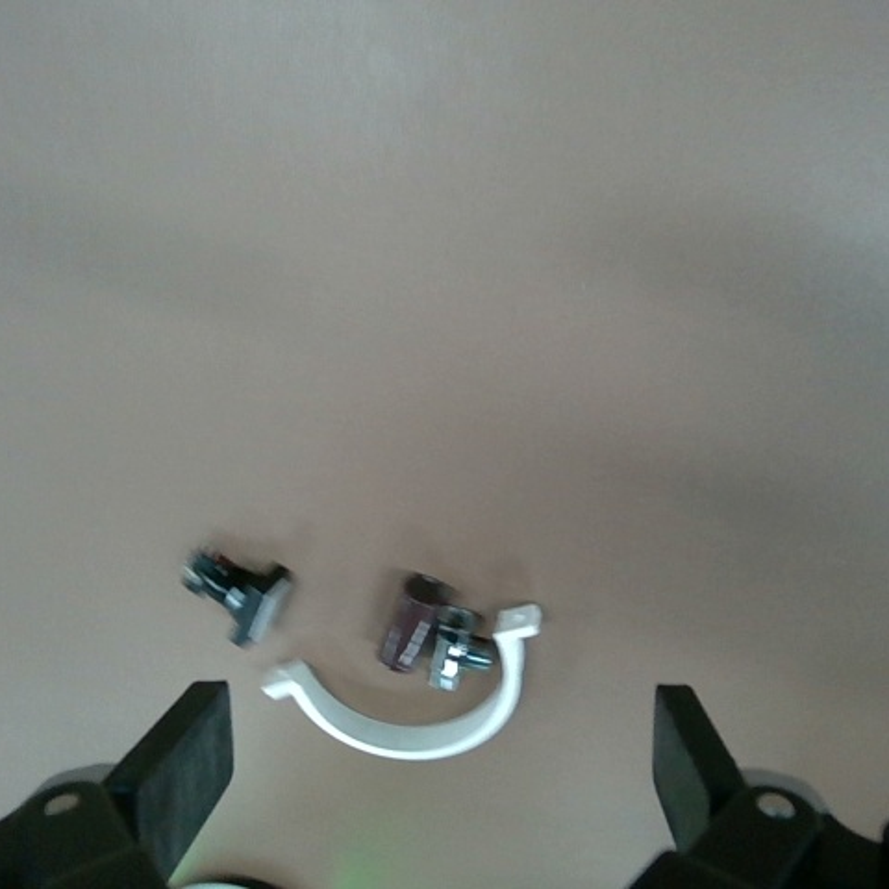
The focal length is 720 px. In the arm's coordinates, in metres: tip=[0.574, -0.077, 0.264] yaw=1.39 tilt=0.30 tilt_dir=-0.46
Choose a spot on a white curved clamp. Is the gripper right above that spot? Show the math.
White curved clamp: at (417, 736)
Going straight down, the gripper lands at: (506, 389)
Offset right in the picture ≈ -0.068 m
Offset up in the picture ≈ -0.260 m
Picture right, in the arm's axes = (cos(yaw), sin(yaw)) = (cos(1.39), sin(1.39)) = (0.180, 0.984)
Picture up, in the arm's axes = (-sin(yaw), cos(yaw)) = (-0.984, 0.180)
Move = offset right × picture right + offset up × picture up = -0.068 × (0.180, 0.984) + (-0.260) × (-0.984, 0.180) = (0.244, -0.114) m
Target = tip + move = (0.574, -0.077) + (0.244, -0.114) = (0.818, -0.191) m
Distance to move = √(0.244² + (-0.114)²) = 0.269 m
Lined up (within 0.02 m)? 0.269 ≥ 0.02, so no
